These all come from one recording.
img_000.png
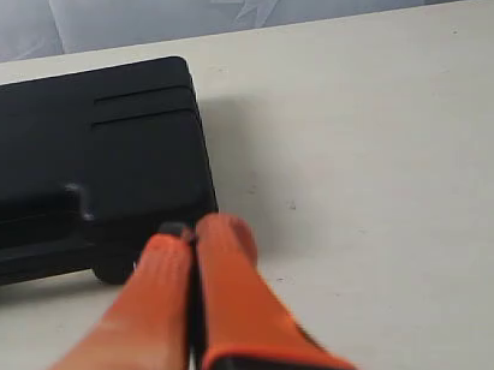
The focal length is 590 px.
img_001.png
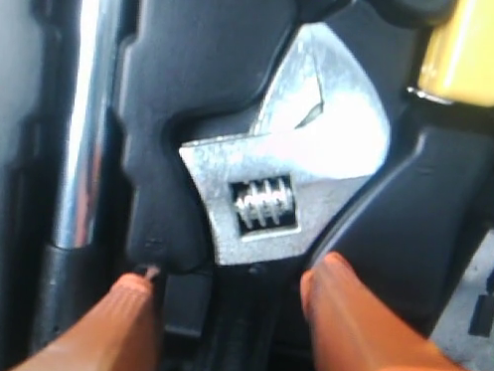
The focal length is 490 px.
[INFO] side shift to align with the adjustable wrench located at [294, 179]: Right 1.1 cm
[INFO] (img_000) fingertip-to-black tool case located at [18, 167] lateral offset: Left 11.9 cm
